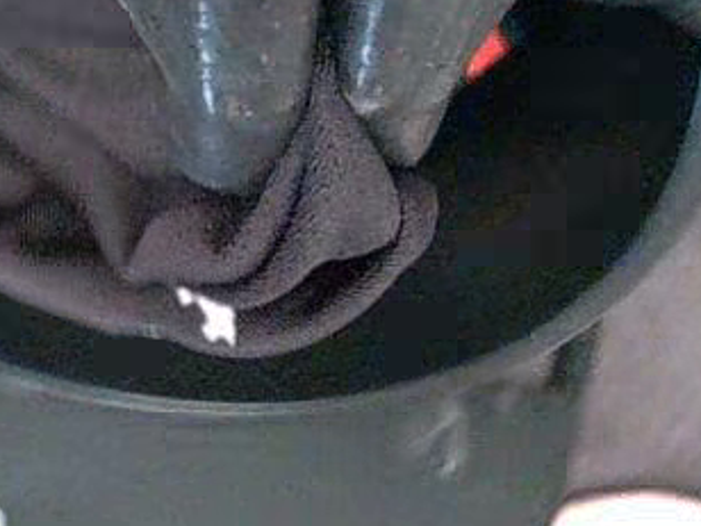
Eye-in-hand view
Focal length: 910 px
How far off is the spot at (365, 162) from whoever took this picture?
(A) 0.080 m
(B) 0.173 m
(A)
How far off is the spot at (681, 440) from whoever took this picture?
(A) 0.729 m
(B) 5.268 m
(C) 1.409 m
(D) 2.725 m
(A)
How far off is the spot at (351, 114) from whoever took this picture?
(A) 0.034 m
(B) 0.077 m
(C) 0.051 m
(B)
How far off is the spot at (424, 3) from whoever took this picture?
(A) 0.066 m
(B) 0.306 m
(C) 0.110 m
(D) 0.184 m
(A)
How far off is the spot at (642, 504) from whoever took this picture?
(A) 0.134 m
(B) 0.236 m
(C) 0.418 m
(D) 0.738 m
(D)
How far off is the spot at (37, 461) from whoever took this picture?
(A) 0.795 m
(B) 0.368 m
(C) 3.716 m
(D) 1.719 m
(B)
